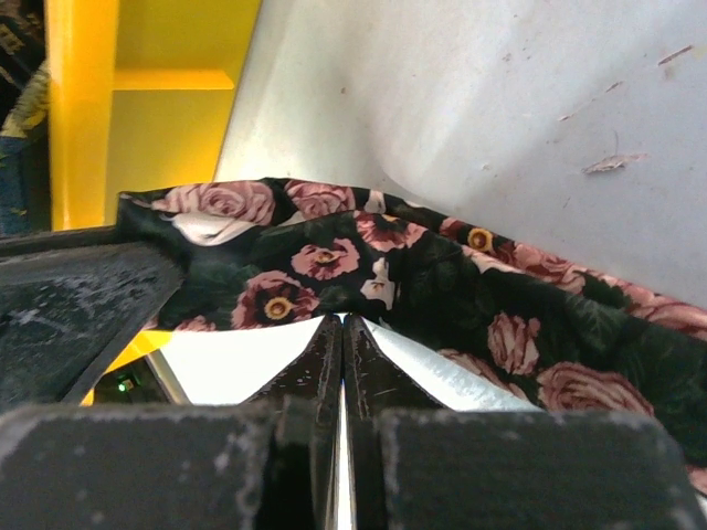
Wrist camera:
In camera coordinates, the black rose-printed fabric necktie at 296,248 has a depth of 0.119 m.
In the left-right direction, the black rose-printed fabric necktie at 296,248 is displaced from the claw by 0.011 m to the left.
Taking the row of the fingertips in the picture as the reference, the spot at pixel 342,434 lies below it.
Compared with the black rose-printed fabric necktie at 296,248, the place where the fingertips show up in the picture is lower.
